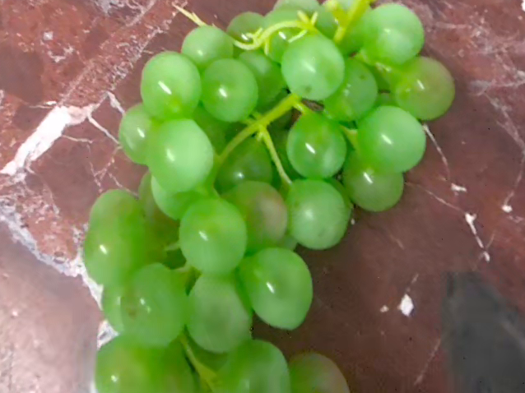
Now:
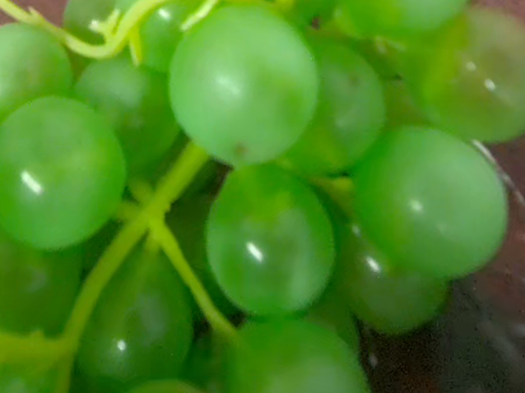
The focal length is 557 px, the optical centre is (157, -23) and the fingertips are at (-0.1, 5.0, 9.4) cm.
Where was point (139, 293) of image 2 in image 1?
[250, 156]
